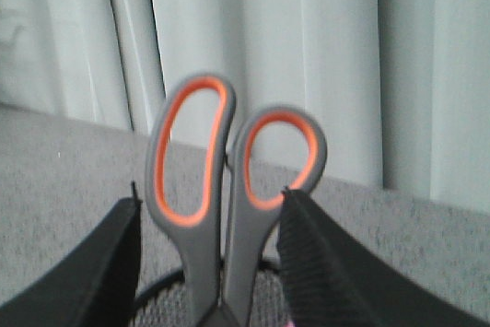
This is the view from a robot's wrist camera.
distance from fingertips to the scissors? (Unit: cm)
8.6 centimeters
